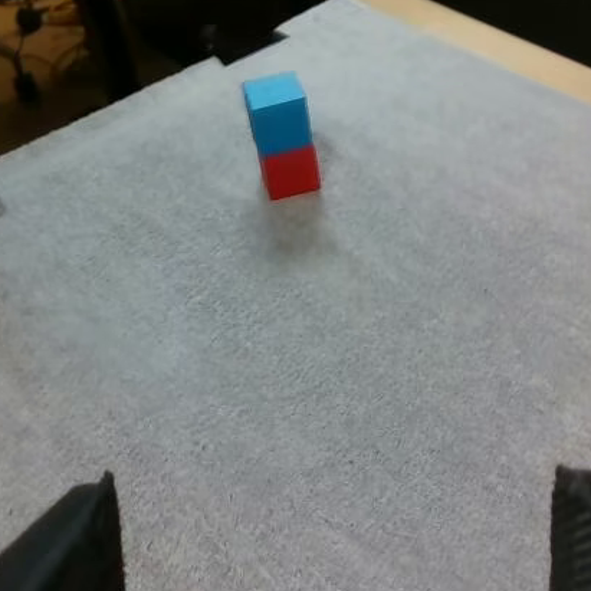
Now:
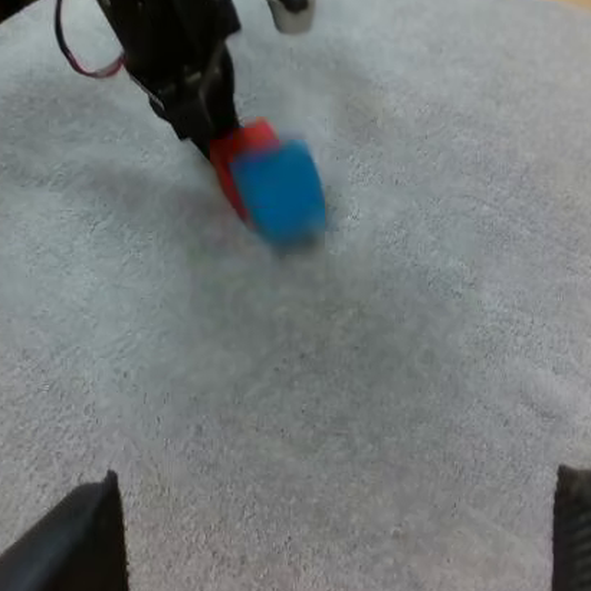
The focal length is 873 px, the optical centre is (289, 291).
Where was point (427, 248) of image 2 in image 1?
[512, 360]
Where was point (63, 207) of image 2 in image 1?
[162, 278]
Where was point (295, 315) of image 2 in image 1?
[375, 411]
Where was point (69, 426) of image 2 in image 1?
[145, 492]
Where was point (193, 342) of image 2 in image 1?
[272, 425]
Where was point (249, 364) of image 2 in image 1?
[325, 454]
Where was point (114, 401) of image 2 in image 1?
[190, 473]
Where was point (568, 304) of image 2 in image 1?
out of view
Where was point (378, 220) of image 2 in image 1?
[465, 327]
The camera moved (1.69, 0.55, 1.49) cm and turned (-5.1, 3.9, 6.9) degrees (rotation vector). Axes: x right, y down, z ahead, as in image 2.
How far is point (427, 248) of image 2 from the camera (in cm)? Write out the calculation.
In image 1: (512, 360)
Lens distortion: small
Without the rotation = (512, 360) rotated by (5.1, -3.9, -6.9) degrees = (451, 259)
Parallax in x = 451 - 427 = 24 px
Pixels from centre = 451 - 289 = 162 px
Depth = (focal length · move right - pixels from centre · move ahead) / parallax = (873 · 1.69 - 162 · 1.49) / 24 = (1475.37 - 241.38) / 24 = 1233.99 / 24 = 51.4 cm
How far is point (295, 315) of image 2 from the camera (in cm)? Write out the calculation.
In image 1: (375, 411)
Lens distortion: small
Without the rotation = (375, 411) rotated by (5.1, -3.9, -6.9) degrees = (324, 325)
Parallax in x = 324 - 295 = 29 px
Pixels from centre = 324 - 289 = 35 px
Depth = (focal length · move right - pixels from centre · move ahead) / parallax = (873 · 1.69 - 35 · 1.49) / 29 = (1475.37 - 52.15) / 29 = 1423.22 / 29 = 49.1 cm
